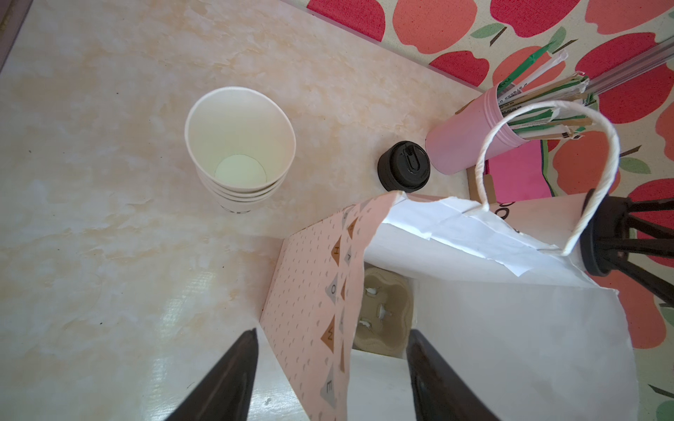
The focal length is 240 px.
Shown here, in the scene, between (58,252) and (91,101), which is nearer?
(58,252)

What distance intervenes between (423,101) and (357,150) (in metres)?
0.233

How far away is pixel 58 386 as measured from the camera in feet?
0.765

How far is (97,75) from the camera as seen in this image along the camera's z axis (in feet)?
0.997

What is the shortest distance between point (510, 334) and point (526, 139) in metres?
0.298

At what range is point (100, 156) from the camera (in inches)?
11.28

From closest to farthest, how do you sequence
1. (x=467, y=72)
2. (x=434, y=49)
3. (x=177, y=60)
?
(x=177, y=60) < (x=434, y=49) < (x=467, y=72)

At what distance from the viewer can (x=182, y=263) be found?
29.5 cm

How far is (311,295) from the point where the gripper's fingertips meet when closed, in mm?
78

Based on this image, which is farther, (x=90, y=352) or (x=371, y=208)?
(x=90, y=352)

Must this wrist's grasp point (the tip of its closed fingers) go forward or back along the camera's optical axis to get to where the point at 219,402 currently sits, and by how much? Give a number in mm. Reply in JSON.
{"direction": "back", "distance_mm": 31}

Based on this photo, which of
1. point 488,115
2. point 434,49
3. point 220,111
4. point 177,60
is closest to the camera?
point 220,111

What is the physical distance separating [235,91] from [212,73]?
0.216m

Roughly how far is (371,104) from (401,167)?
0.523ft

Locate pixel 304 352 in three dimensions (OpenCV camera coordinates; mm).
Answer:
(-17, 86, 148)

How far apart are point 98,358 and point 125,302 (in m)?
0.053

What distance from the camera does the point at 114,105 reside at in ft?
0.998

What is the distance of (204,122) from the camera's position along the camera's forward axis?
20.8cm

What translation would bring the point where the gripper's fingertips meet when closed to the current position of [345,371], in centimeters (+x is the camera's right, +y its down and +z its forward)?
(0.5, 1.4, 0.3)

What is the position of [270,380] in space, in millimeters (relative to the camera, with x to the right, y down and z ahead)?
(-81, 212, 305)

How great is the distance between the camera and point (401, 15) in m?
0.501

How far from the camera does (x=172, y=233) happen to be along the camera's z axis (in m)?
0.298

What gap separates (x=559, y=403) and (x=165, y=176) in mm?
462

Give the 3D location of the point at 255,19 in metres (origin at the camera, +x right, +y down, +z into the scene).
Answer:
(-0.136, -0.310, 0.417)

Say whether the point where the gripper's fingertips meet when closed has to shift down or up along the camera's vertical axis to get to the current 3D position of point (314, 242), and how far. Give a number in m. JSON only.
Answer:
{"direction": "up", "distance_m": 0.021}

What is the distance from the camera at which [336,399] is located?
99 millimetres

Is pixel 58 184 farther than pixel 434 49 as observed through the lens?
No
